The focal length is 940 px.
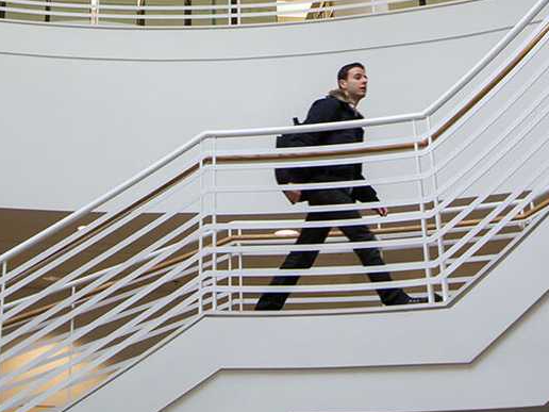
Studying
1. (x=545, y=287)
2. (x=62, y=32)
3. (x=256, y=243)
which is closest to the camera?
(x=545, y=287)

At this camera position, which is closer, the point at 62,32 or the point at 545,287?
the point at 545,287

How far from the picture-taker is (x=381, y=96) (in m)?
6.75

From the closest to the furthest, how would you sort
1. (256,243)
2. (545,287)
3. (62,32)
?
1. (545,287)
2. (256,243)
3. (62,32)

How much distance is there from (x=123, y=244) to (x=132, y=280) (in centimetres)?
28

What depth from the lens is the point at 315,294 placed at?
5784mm

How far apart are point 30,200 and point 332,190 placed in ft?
9.13

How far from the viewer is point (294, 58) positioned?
6.90m

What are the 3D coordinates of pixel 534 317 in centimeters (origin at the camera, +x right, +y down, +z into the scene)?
(90, 40, 348)

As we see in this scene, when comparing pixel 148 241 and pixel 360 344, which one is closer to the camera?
pixel 360 344

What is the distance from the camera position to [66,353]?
3691 millimetres

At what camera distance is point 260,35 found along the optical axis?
696 cm

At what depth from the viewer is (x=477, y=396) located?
354 centimetres

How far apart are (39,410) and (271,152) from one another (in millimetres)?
5322

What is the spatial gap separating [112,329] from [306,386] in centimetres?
440

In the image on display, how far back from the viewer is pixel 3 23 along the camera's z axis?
21.7 feet

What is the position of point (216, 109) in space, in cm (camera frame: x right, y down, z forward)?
(-44, -69, 674)

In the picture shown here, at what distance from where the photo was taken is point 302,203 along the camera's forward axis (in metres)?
5.08

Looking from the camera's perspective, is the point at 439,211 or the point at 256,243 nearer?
the point at 439,211

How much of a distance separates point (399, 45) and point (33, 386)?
4030mm

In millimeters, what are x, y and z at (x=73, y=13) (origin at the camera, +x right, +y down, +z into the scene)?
(-2031, -1926, 9284)

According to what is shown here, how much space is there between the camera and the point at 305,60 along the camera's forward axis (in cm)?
691

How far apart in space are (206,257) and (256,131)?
60 centimetres
